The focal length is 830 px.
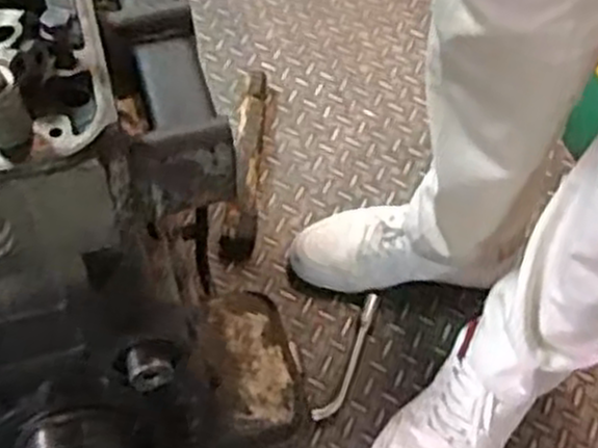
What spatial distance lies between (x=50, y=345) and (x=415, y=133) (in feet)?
2.310

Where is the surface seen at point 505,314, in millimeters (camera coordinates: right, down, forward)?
(215, 94, 870)

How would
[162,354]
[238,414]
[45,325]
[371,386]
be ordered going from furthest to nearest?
[371,386]
[238,414]
[162,354]
[45,325]

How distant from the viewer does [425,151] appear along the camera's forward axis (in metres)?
1.165

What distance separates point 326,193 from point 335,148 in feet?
0.259

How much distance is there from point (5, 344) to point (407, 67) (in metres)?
0.816

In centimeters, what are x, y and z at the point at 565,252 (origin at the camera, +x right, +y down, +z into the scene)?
(25.0, 2.6, 78.7)

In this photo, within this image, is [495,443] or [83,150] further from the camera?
[495,443]

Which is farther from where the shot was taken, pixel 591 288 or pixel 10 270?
pixel 591 288

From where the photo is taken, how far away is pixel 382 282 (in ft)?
3.353

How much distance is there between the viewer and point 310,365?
100.5 cm

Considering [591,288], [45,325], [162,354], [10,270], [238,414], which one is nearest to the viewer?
[10,270]

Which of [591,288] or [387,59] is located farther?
[387,59]

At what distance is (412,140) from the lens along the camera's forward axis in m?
1.171

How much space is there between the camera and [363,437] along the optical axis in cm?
96.2

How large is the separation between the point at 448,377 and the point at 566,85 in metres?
0.339

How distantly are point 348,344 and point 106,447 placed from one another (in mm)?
396

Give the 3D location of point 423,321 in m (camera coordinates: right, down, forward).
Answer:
(0.154, 0.120, 1.028)

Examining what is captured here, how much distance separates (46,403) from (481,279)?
1.826 ft

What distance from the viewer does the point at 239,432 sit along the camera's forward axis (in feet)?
2.797

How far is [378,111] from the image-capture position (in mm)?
1202

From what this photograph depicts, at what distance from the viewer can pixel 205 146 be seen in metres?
0.503

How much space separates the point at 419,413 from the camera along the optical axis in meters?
0.911
